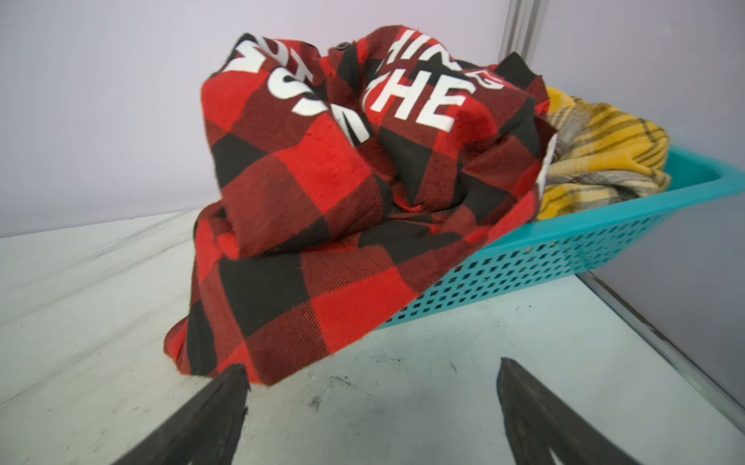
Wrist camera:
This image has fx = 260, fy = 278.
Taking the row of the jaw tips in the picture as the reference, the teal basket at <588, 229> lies above it.
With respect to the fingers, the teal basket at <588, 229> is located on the right.
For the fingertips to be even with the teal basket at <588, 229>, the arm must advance 80 mm.
